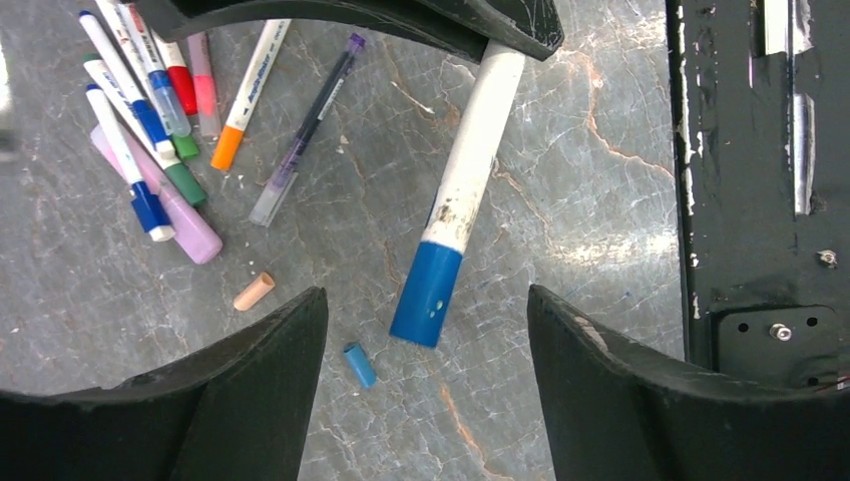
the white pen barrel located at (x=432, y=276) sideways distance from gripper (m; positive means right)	0.002
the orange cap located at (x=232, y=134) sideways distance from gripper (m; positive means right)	-0.130
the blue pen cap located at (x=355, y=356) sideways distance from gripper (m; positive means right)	-0.051
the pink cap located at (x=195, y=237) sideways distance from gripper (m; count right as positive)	-0.157
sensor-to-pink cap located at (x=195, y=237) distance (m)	0.291
